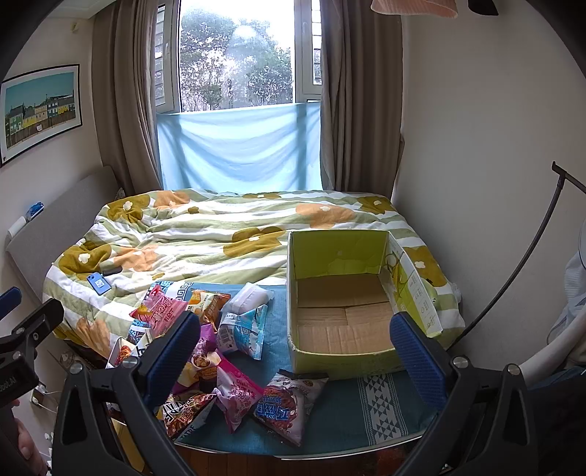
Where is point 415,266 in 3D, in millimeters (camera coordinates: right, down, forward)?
(498, 66, 823)

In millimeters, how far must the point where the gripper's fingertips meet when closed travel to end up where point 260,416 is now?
262

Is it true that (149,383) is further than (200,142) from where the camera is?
No

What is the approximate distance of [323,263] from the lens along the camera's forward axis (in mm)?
543

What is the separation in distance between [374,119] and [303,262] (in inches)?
48.28

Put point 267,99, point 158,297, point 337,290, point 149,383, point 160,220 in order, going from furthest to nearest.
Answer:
point 267,99
point 160,220
point 337,290
point 158,297
point 149,383

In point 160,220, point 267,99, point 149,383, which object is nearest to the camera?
point 149,383

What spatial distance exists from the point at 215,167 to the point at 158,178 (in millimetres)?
436

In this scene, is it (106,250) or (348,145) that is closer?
(106,250)

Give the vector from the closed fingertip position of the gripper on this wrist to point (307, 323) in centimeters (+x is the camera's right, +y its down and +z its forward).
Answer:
(2.9, 11.9, 32.6)

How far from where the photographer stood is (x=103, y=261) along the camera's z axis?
30.70 inches

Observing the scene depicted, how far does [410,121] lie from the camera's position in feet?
3.594

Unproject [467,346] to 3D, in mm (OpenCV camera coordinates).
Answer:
(713, 399, 654)

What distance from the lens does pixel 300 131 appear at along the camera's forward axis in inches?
55.68

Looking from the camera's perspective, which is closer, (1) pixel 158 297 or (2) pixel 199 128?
(1) pixel 158 297

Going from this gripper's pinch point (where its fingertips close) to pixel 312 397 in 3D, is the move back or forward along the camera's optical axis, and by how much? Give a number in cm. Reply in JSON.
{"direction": "forward", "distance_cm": 15.2}

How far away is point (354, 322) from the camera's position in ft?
1.476

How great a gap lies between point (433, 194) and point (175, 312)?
123.3cm

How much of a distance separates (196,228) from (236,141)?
749 millimetres

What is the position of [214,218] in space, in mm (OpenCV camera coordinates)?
(-405, -158, 1093)

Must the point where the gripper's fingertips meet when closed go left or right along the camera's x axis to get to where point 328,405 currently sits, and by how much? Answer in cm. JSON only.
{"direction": "right", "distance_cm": 5.7}

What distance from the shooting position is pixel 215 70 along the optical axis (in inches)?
43.86

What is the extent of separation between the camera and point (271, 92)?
1257 millimetres

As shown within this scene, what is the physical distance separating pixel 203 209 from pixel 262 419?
1108 millimetres

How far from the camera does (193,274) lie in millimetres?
818

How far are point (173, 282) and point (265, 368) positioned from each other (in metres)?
0.356

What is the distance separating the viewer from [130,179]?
4.250ft
